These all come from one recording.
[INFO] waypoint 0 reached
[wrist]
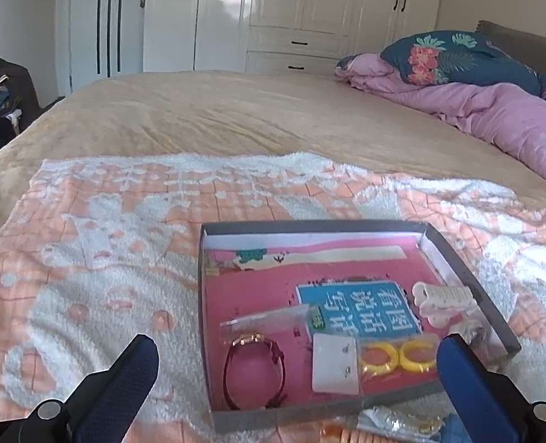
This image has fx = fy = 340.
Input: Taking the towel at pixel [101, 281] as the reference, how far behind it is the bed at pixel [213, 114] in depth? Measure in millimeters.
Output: 562 mm
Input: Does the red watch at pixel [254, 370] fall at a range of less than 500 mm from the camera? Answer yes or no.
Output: Yes
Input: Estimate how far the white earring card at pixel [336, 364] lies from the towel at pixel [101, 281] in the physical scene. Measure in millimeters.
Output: 261 mm
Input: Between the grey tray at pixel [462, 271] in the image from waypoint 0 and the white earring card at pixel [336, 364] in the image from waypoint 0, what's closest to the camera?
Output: The white earring card
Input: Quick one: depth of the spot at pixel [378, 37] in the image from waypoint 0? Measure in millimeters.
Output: 2457 mm
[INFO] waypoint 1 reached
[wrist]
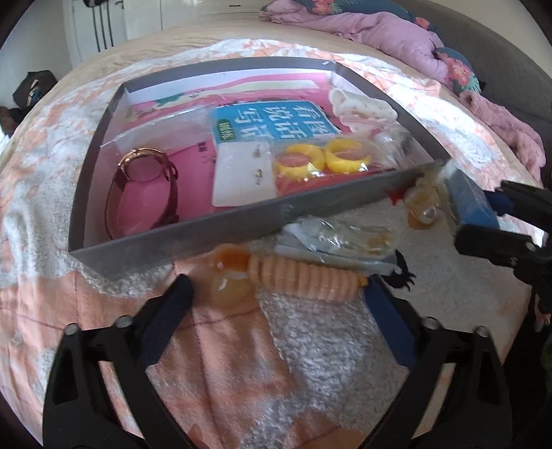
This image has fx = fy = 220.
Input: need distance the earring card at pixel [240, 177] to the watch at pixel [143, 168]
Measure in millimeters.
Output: 70 mm
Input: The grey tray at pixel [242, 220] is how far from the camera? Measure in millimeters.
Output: 102 mm
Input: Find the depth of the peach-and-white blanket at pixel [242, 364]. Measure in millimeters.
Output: 86 mm
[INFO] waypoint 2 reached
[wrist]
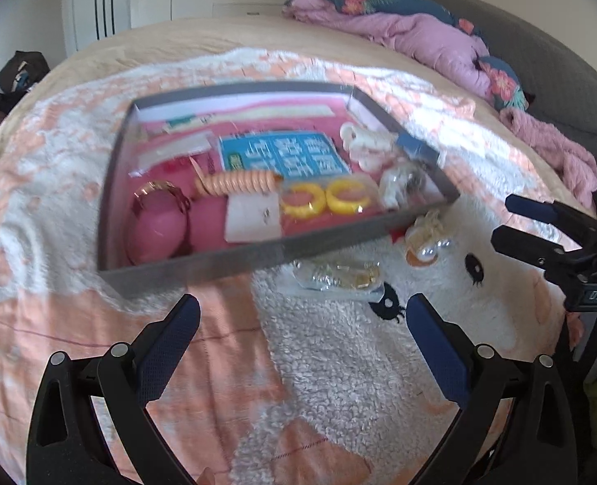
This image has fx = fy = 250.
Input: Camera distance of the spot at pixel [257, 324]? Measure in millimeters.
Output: 148 mm
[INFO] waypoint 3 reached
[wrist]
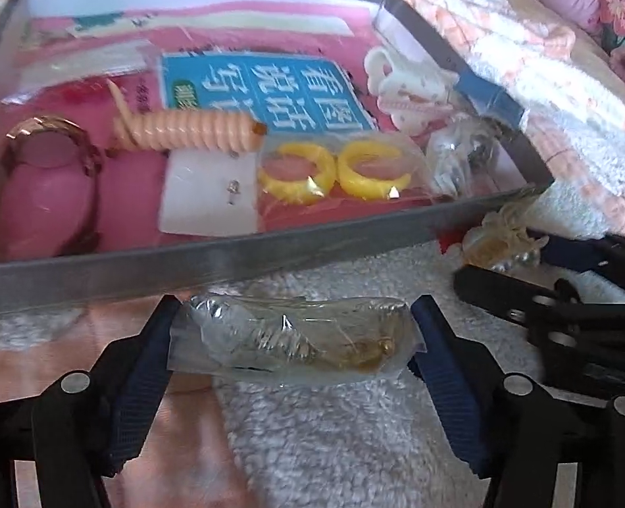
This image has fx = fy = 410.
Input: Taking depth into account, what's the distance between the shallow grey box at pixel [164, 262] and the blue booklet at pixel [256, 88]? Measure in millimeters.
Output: 136 mm
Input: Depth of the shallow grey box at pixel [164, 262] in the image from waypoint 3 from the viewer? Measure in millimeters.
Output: 125 mm
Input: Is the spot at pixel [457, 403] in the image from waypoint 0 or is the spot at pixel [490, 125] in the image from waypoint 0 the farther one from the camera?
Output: The spot at pixel [490, 125] in the image from waypoint 0
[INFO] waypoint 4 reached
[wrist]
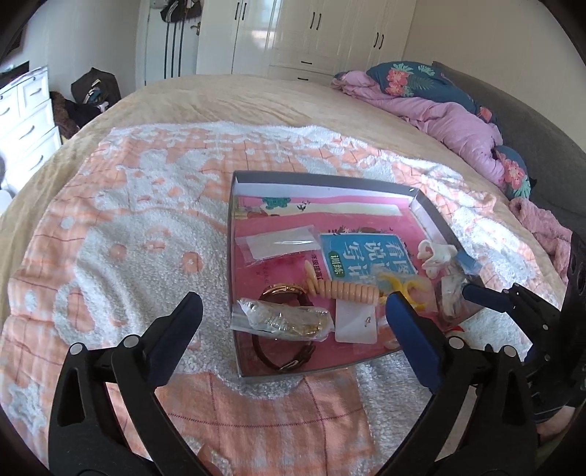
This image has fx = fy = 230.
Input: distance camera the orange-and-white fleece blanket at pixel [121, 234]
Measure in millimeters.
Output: 207 mm
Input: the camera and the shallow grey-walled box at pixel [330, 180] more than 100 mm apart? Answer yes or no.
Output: Yes
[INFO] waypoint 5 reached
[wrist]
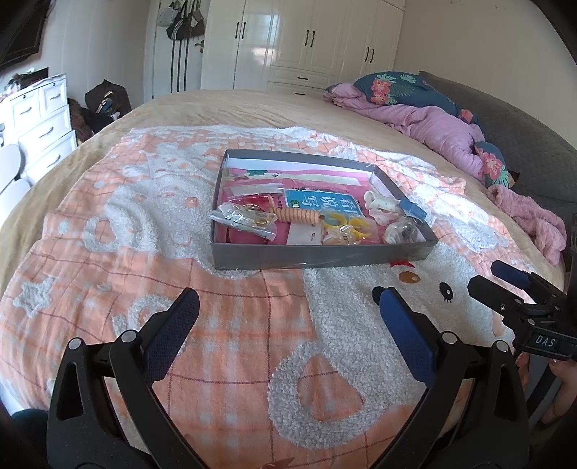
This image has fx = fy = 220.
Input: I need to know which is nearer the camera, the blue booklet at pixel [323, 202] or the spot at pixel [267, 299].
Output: The spot at pixel [267, 299]
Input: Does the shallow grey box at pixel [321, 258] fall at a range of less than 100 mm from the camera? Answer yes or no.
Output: No
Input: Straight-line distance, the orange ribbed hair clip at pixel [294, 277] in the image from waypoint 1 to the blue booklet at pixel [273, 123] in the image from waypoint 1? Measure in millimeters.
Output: 148 mm
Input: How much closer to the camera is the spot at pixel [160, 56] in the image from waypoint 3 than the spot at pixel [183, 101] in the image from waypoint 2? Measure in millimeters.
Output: 37 mm
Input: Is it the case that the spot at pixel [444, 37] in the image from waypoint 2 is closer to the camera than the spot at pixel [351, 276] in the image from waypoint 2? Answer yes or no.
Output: No
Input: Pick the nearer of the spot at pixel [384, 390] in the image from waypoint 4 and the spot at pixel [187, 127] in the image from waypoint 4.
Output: The spot at pixel [384, 390] in the image from waypoint 4
